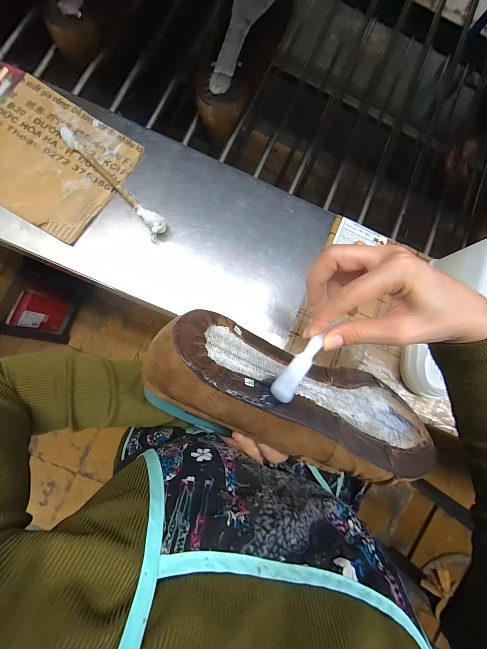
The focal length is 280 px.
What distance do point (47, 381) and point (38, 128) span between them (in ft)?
1.203

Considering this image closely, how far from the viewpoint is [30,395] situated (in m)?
0.245

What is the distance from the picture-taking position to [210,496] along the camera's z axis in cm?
17.5

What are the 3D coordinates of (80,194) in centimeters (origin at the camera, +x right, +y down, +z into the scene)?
(-22.1, -17.7, 37.6)

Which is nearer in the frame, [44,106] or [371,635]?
[371,635]

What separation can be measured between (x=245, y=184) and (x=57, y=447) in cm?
114.9

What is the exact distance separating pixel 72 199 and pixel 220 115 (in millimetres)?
252

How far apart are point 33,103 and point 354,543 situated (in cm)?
62.6

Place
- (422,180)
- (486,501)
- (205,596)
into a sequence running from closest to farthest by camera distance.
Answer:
(205,596) < (486,501) < (422,180)

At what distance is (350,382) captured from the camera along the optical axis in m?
0.247

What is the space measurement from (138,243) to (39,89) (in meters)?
0.266

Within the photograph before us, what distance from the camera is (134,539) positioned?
14.2cm

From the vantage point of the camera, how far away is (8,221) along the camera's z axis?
0.367 meters

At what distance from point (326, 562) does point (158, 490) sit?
0.113 metres

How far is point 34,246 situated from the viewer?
0.371m

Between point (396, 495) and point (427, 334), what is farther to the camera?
point (396, 495)

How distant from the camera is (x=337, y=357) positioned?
0.384 m

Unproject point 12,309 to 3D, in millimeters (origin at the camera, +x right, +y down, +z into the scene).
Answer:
(-671, -42, 806)

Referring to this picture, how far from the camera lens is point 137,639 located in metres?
0.111

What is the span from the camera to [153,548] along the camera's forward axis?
0.140 m

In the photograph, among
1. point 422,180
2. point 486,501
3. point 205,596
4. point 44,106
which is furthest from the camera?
point 422,180

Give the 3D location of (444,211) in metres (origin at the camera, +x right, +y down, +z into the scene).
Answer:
(0.615, -0.346, 0.850)

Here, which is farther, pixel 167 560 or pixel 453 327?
pixel 453 327
